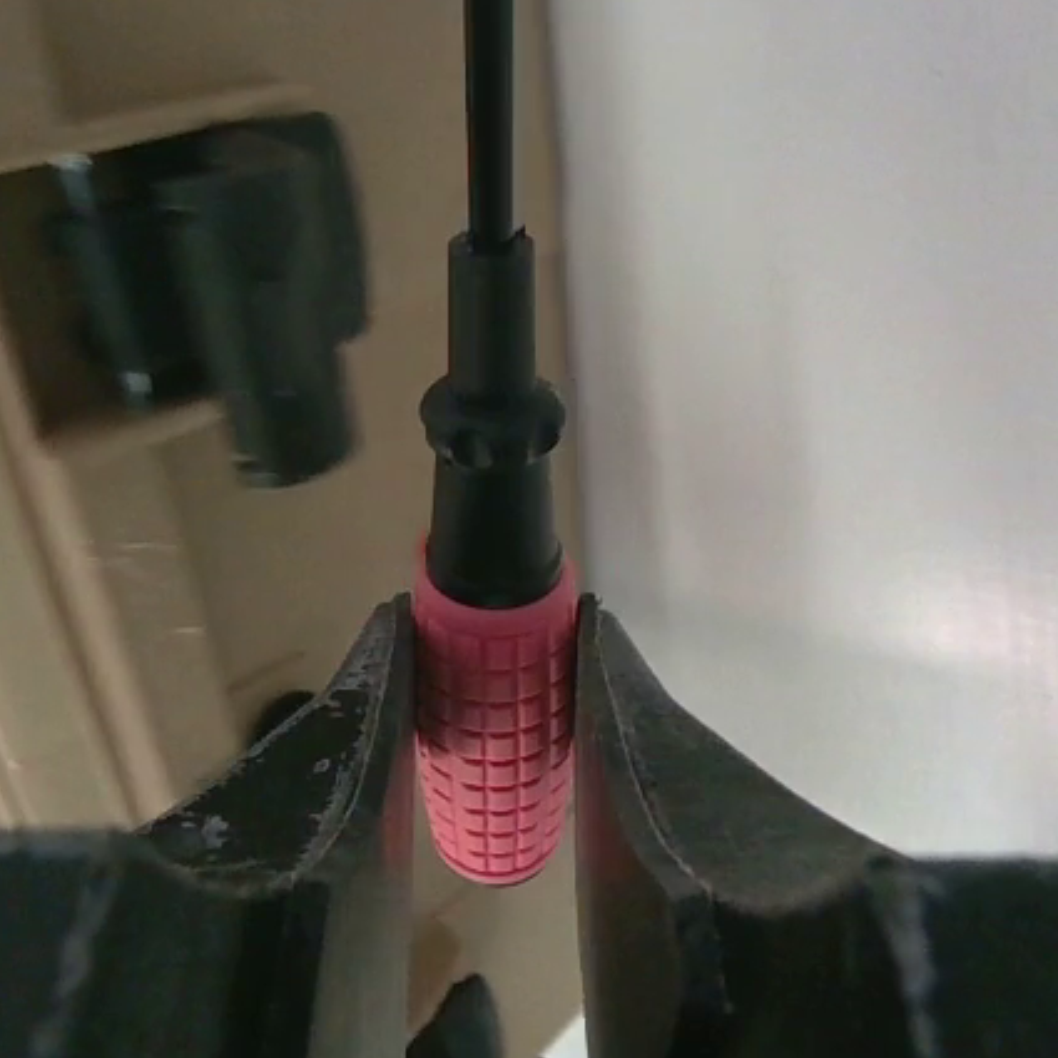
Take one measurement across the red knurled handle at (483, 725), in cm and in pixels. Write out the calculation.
Actual size ~ 1.4 cm
Opposite edges: (420, 728), (572, 723)
Size in pixels = sqrt((572 - 420)**2 + (728 - 723)**2) = 152 px
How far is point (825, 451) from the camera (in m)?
0.281
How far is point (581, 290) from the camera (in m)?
0.321
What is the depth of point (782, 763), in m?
0.338
